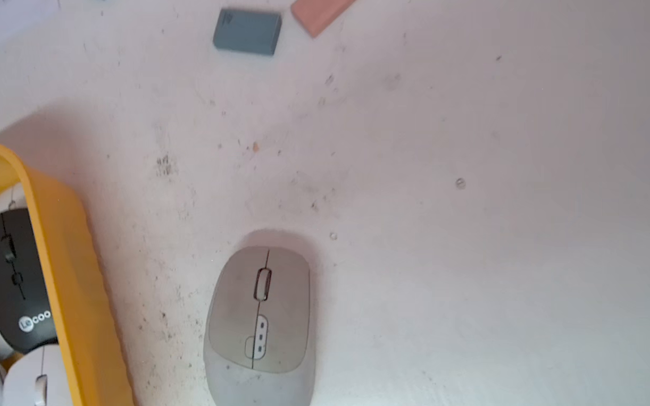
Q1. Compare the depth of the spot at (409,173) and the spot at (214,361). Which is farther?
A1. spot at (409,173)

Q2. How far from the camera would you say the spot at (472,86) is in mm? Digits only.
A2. 247

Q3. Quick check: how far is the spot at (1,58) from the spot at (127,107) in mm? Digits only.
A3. 151

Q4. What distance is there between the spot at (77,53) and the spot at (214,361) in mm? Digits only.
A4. 265

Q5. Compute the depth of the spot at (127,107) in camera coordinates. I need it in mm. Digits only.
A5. 260

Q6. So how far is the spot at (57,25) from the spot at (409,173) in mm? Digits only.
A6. 314

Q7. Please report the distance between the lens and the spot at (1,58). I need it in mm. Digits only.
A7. 281

